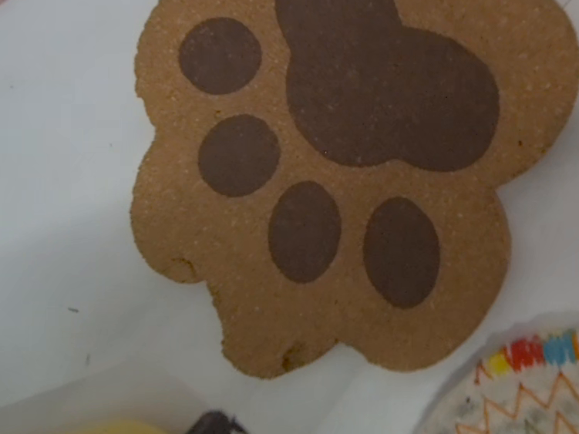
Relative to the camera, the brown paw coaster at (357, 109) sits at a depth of 13.1 cm.
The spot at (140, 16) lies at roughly 16.4 cm from the camera.
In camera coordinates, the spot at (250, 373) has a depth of 15.5 cm.
